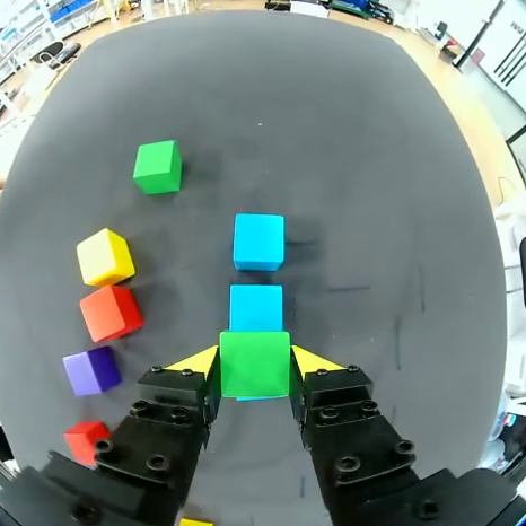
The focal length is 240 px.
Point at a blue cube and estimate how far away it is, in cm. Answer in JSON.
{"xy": [257, 231], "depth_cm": 14.3}
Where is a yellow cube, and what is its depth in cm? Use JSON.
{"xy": [104, 256], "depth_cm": 13.2}
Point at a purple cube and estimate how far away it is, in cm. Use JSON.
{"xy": [91, 369], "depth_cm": 11.5}
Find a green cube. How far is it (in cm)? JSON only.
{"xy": [254, 358], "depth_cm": 9.4}
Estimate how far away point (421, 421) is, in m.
0.151
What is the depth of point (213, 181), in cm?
18.0
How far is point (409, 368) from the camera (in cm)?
16.1
